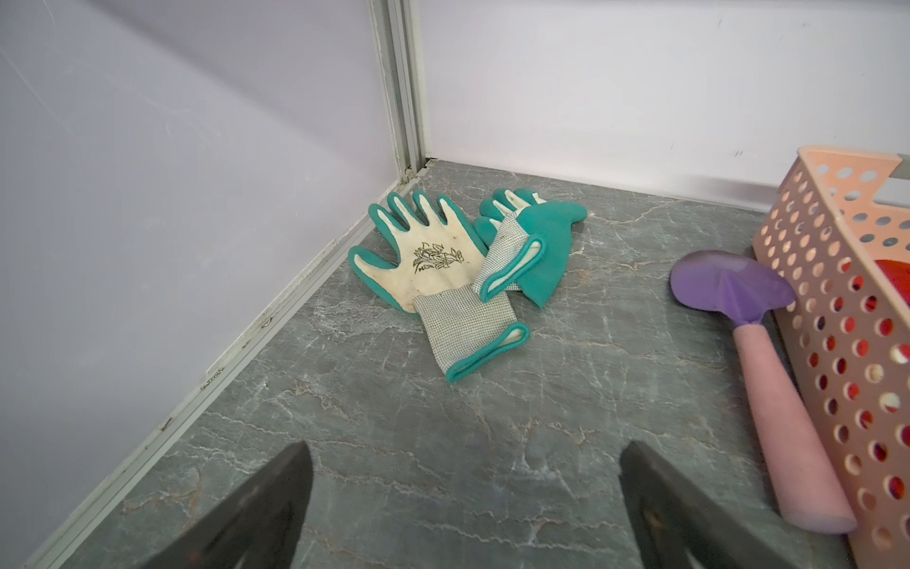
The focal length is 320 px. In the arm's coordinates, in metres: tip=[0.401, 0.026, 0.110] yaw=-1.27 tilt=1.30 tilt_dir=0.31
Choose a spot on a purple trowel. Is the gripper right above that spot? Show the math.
Purple trowel: at (718, 281)
Where the gripper would land: (464, 542)
Gap right in the picture ≈ 0.194 m
Gap up in the picture ≈ 0.141 m
Picture right, in the arm's axes = (cos(yaw), sin(yaw)) = (cos(-1.27), sin(-1.27)) = (0.296, -0.955)
Picture up, in the arm's axes = (-sin(yaw), cos(yaw)) = (0.955, 0.296)
Move = gap right · picture right + gap up · picture up = 0.194 · (0.296, -0.955) + 0.141 · (0.955, 0.296) = (0.192, -0.144) m
Target = tip + move = (0.401, 0.026) + (0.192, -0.144) = (0.593, -0.118) m
Length of the move = √(0.192² + (-0.144)²) = 0.240 m
Lined up (within 0.02 m)? 0.240 ≥ 0.02, so no
